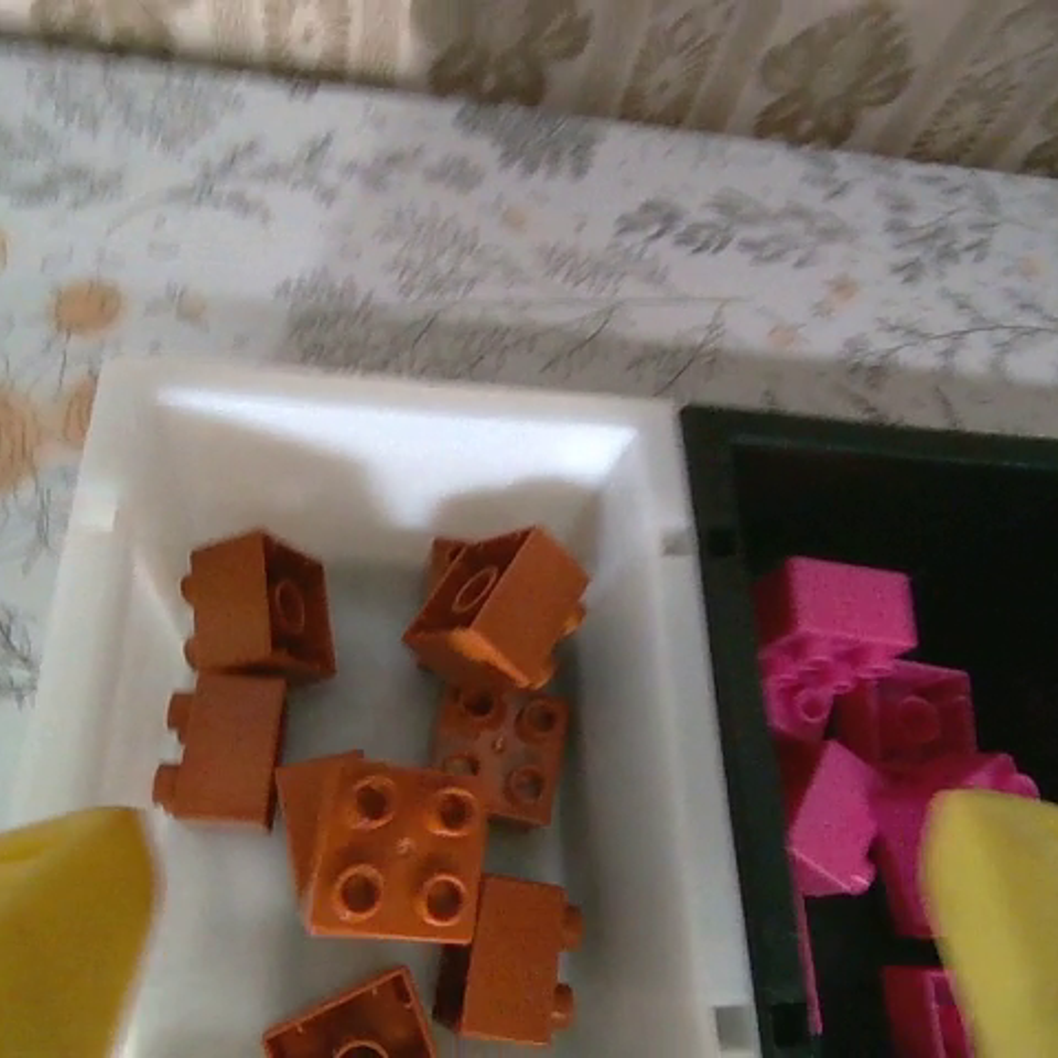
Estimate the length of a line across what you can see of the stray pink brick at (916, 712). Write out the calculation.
True span ≈ 3.8 cm
Edges: (837, 718), (973, 708)
Span in the image = sqrt((973 - 837)^2 + (718 - 708)^2) = 136 px
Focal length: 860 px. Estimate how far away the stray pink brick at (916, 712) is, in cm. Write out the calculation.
Depth = focal length * true span / span in the image = 860 * 3.8 / 136 = 24.0 cm
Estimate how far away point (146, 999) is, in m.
0.189
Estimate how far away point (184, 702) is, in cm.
19.1
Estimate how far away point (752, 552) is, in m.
0.237
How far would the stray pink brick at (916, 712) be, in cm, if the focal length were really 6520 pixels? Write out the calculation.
Depth = focal length * true span / span in the image = 6520 * 3.8 / 136 = 182.2 cm
